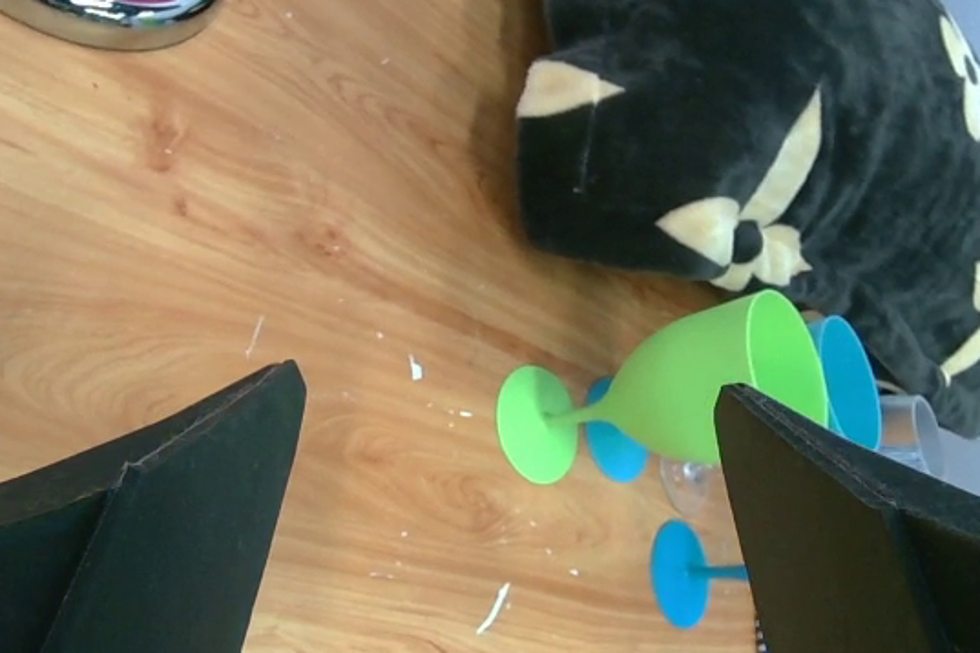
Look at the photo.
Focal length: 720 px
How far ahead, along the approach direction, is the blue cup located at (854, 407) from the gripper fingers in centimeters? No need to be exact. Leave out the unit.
15
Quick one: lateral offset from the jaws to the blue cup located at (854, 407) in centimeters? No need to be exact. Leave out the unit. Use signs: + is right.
20
